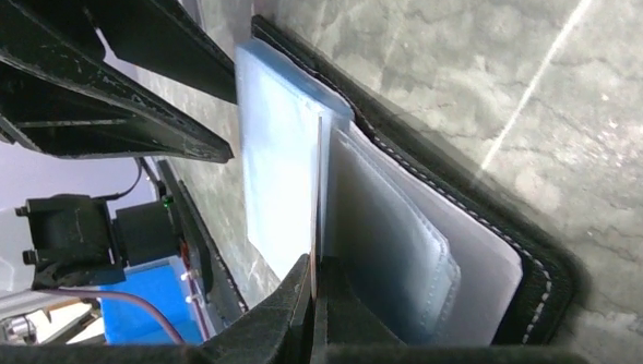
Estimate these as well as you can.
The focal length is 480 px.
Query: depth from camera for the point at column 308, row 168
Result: 153 millimeters.
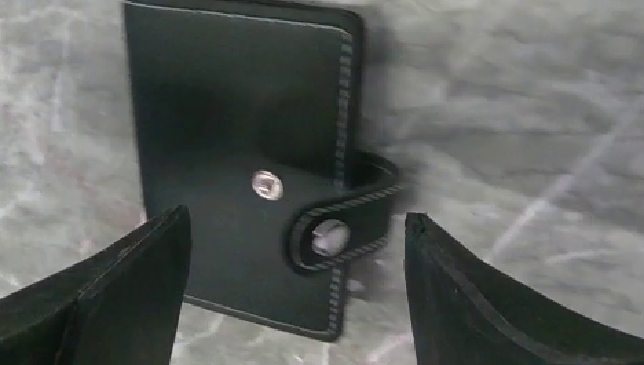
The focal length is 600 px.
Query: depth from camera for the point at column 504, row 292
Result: 93 millimeters.
